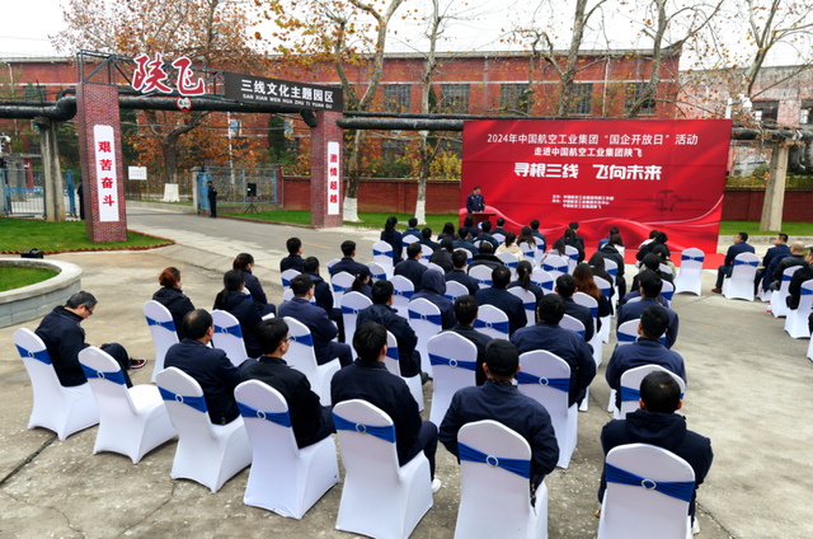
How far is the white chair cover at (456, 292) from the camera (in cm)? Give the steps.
Edge pixels: (444, 293), (468, 293)
Real span ≈ 28.8 cm
Apparent span = 468 - 444 = 24 px
Focal length ≈ 540 px
Distance = focal length × real span / apparent span = 540 × 28.8 / 24 = 648.0 cm
